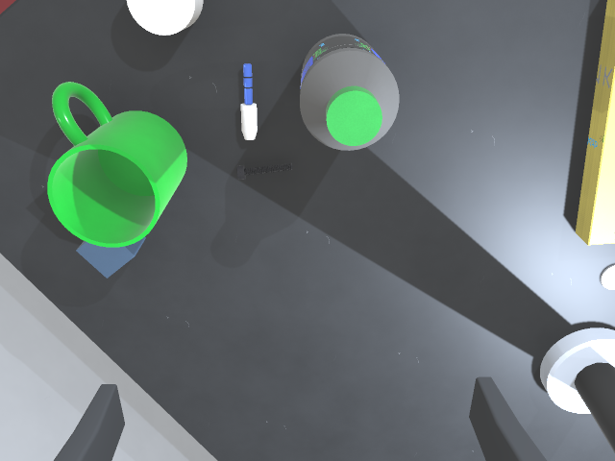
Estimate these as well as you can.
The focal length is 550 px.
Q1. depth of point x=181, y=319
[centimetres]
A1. 50.6cm

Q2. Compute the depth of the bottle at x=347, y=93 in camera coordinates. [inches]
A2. 11.3in

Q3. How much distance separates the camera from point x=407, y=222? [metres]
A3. 0.462m

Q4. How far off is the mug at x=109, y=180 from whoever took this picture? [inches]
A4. 17.3in

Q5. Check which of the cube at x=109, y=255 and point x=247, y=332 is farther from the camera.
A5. point x=247, y=332

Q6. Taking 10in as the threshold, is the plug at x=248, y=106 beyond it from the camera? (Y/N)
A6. Y

